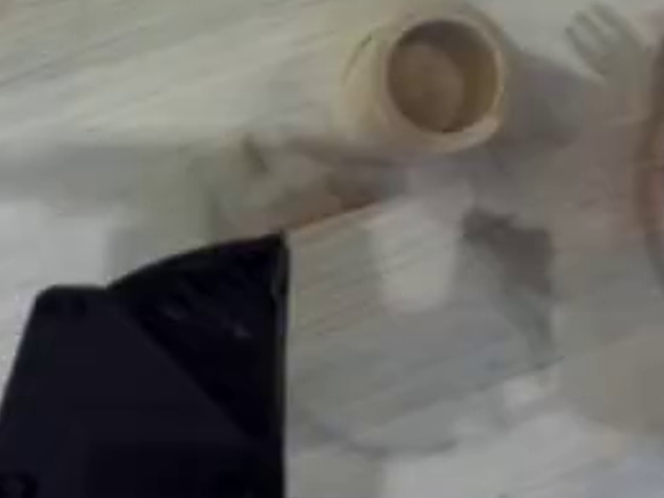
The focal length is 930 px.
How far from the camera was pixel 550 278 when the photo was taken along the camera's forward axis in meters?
0.42

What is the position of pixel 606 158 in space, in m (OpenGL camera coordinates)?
(0.123, 0.041, -0.421)

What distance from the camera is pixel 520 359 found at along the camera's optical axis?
0.41 m

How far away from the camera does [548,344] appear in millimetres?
417

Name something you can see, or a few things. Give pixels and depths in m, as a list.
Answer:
- cup (433,77): 0.395 m

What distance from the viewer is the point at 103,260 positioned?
0.39 m

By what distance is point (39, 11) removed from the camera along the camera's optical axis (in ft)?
1.25

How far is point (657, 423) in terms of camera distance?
42.6 centimetres

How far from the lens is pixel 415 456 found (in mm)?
407

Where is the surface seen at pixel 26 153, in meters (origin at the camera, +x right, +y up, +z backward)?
(-0.127, 0.040, -0.379)

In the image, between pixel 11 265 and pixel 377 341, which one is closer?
pixel 11 265

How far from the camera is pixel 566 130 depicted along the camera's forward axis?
0.42m

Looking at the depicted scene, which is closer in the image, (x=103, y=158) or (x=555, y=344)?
(x=103, y=158)

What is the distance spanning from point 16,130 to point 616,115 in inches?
10.39

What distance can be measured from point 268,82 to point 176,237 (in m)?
0.08

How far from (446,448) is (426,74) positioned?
162 mm

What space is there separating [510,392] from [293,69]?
0.558ft
